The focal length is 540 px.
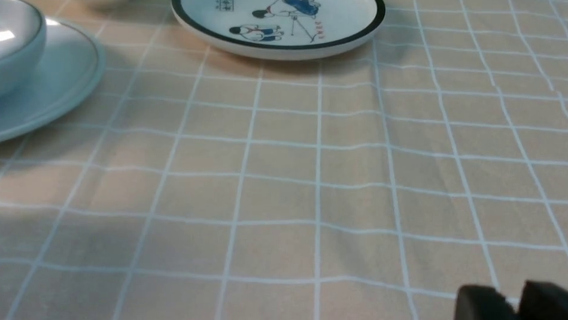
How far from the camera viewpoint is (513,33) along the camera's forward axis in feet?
1.710

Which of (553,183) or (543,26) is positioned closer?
(553,183)

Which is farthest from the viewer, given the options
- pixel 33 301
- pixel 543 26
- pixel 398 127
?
pixel 543 26

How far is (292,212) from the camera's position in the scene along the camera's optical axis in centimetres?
32.1

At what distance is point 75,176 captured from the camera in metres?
0.339

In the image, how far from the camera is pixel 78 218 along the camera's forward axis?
311mm

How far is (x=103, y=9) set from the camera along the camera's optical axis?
51.7 cm

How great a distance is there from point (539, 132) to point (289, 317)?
0.815 feet

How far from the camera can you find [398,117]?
0.403 metres

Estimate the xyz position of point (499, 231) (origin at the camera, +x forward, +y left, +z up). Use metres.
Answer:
(0.315, -0.127, -0.042)

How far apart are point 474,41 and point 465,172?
0.662 ft

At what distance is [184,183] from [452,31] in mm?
320

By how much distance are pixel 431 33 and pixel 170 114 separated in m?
0.266

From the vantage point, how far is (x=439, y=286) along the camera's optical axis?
28.1cm

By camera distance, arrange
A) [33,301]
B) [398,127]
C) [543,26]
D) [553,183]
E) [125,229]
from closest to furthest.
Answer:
1. [33,301]
2. [125,229]
3. [553,183]
4. [398,127]
5. [543,26]

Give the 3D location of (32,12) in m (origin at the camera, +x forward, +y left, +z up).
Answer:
(0.396, 0.176, 0.103)

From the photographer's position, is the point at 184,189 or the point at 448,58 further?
the point at 448,58

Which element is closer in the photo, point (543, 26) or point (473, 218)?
point (473, 218)

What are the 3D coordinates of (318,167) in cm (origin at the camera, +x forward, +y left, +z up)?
(35.4, -2.2, -0.5)

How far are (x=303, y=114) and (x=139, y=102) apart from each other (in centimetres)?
11.9

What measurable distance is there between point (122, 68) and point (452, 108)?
261mm

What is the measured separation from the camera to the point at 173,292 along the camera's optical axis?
0.273m

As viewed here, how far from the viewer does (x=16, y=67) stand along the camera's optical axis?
13.83 inches
